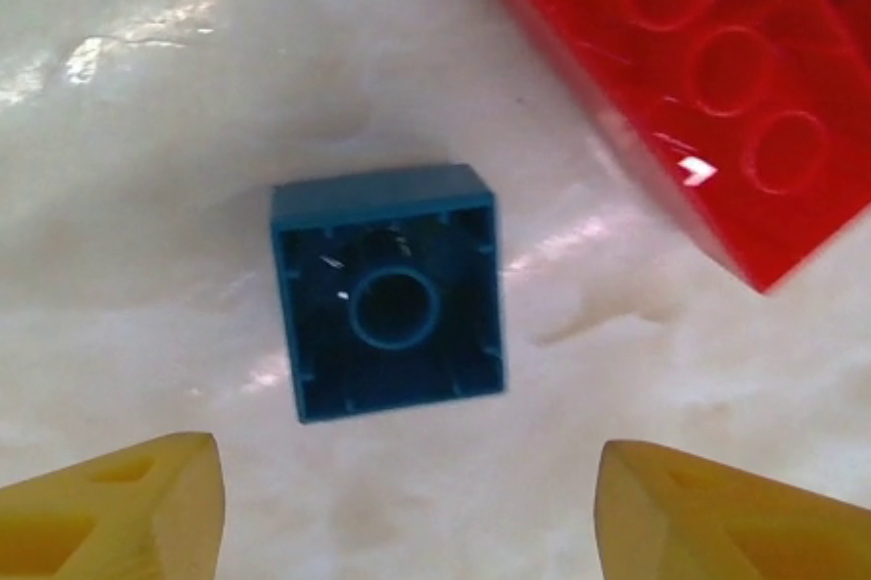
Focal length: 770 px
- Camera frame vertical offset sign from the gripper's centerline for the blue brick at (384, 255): Up
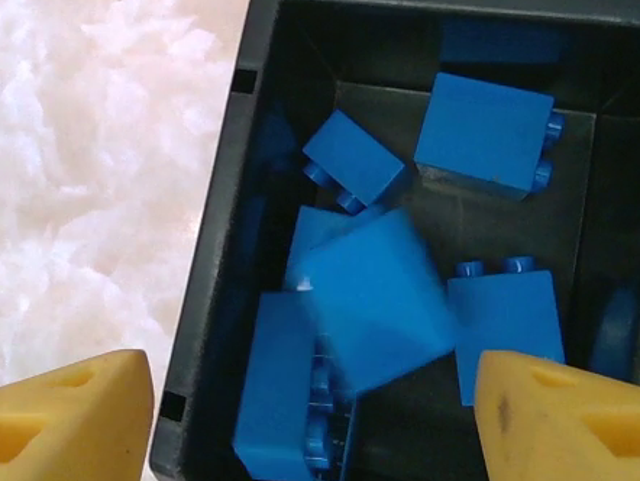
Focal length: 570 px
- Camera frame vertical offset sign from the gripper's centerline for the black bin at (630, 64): Up
